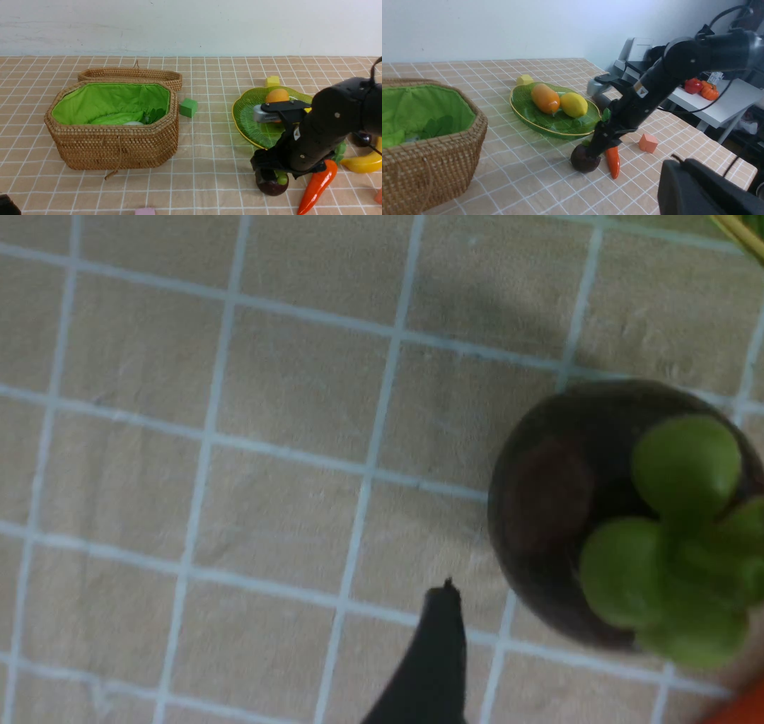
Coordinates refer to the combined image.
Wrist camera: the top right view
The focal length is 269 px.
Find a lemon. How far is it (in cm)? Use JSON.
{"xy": [574, 104], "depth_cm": 70.1}
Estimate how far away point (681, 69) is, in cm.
39.3
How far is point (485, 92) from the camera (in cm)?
75.2
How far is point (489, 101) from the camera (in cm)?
72.2
